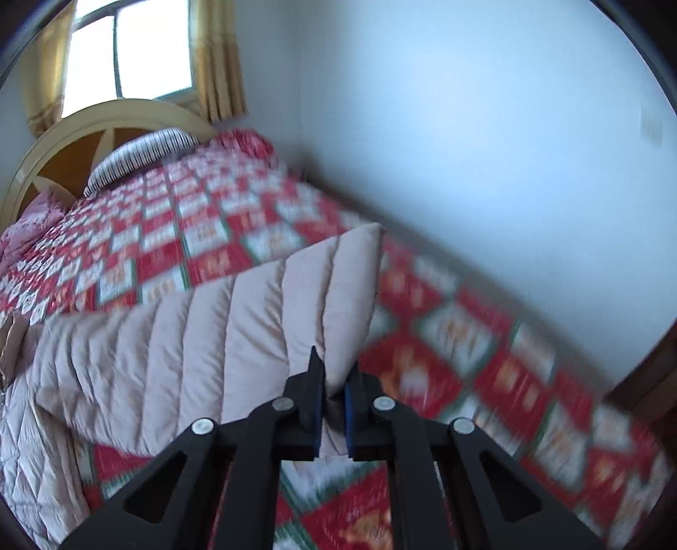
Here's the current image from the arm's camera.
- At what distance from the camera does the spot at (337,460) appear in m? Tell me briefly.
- Somewhere near 0.153 m.
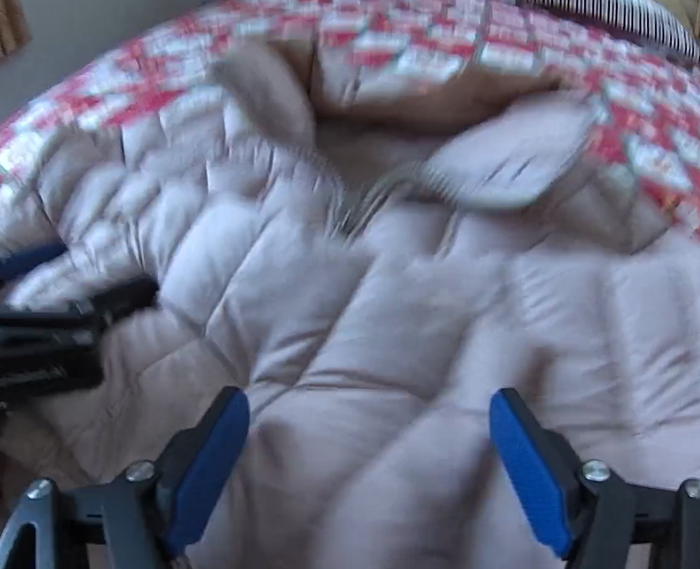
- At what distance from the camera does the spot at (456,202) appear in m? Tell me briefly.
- Somewhere near 0.180 m.
